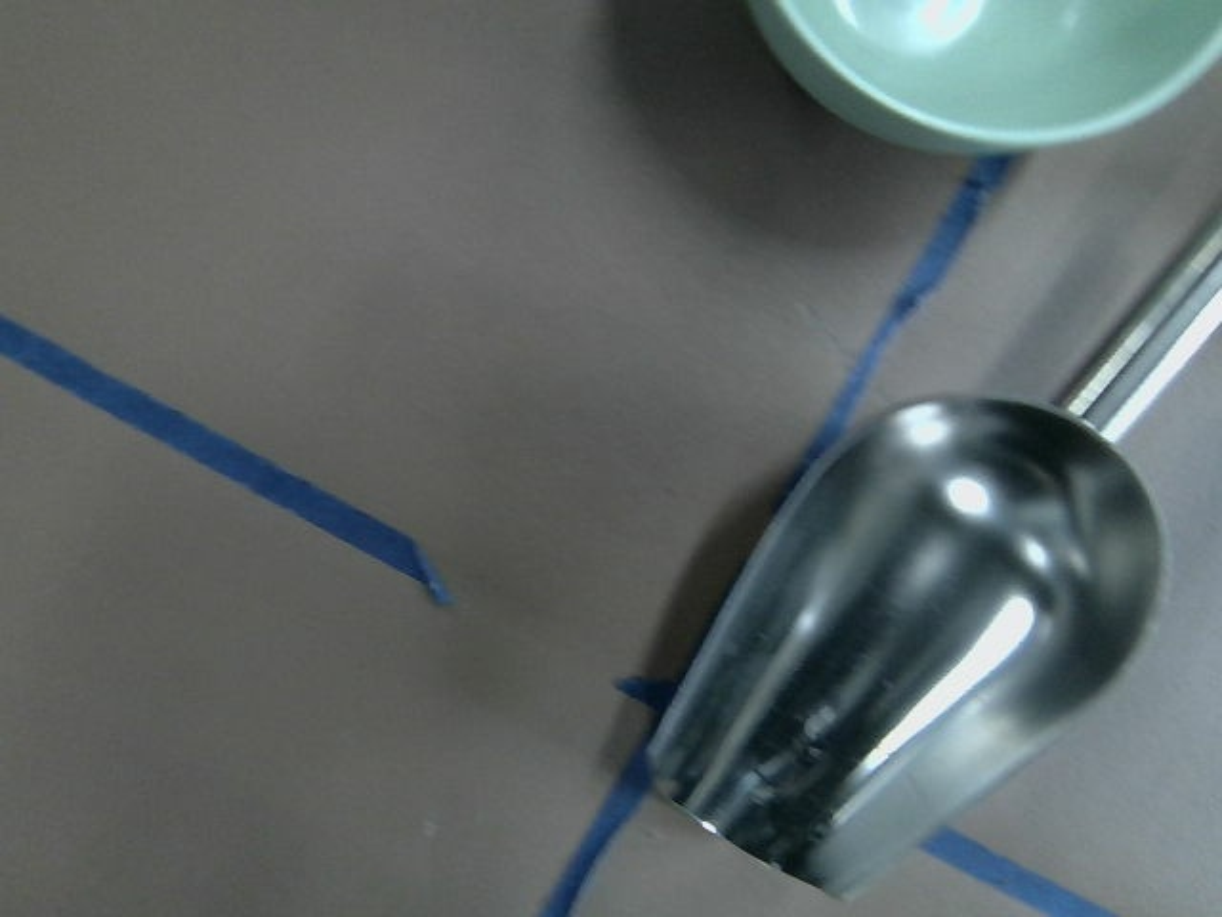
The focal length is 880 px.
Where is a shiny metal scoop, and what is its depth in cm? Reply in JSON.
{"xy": [917, 633], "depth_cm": 23.2}
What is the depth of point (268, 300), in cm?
25.0
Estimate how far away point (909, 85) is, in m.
0.24
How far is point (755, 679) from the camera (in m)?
0.24
